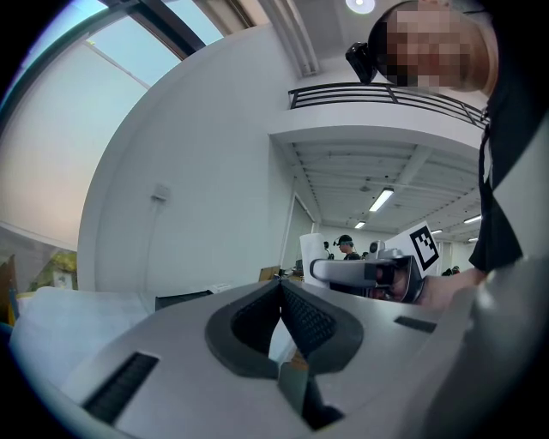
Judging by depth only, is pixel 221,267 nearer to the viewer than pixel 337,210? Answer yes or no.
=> yes
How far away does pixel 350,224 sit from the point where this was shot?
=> 4.60 m
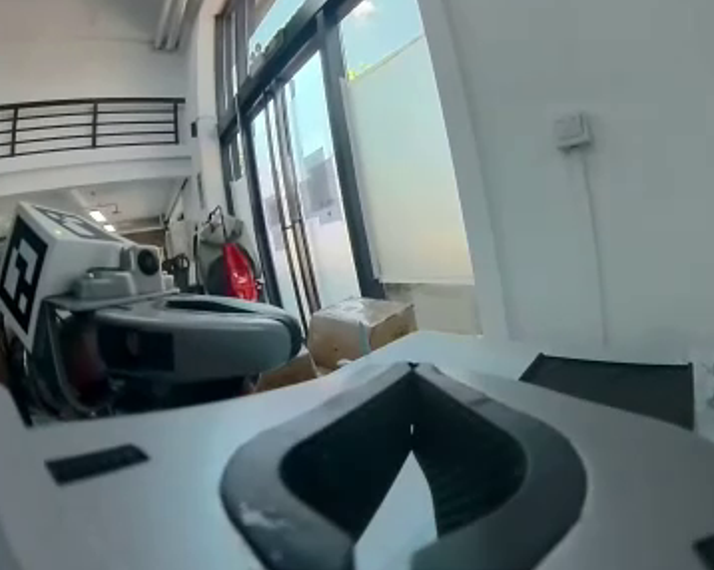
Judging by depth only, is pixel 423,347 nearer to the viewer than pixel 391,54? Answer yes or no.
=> yes
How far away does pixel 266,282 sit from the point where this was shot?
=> 3.16 m
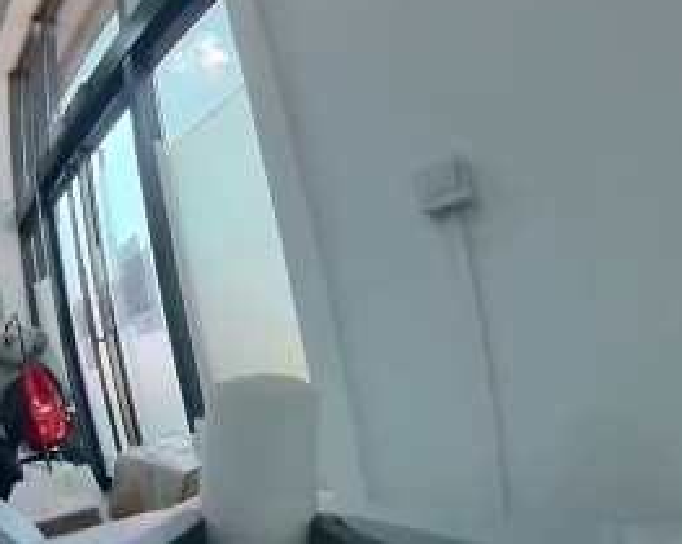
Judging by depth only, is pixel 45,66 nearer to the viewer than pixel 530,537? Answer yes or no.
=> no
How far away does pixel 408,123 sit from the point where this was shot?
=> 0.71 m
